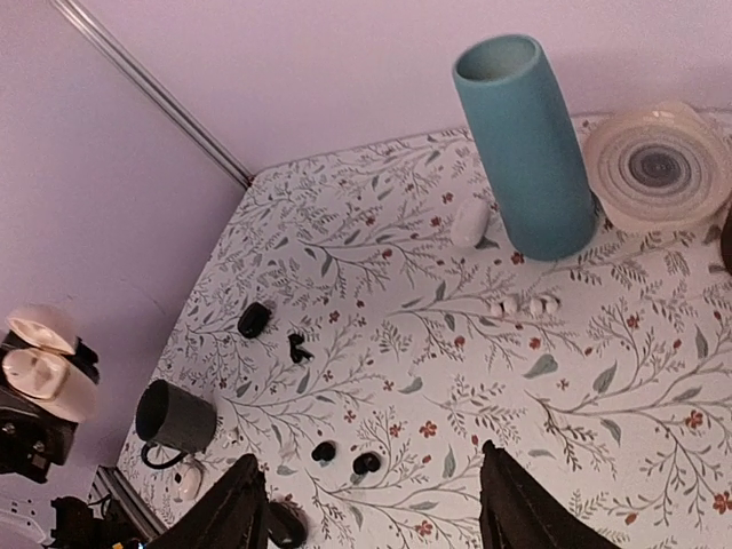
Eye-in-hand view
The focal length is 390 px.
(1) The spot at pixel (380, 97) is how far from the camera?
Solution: around 0.565 meters
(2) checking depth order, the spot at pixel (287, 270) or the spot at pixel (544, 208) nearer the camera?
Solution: the spot at pixel (544, 208)
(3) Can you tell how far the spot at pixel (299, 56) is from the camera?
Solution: around 0.537 meters
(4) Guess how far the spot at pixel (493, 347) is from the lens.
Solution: around 0.360 meters
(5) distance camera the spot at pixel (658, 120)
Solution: around 0.359 meters
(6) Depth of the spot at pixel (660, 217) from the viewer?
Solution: around 0.314 meters
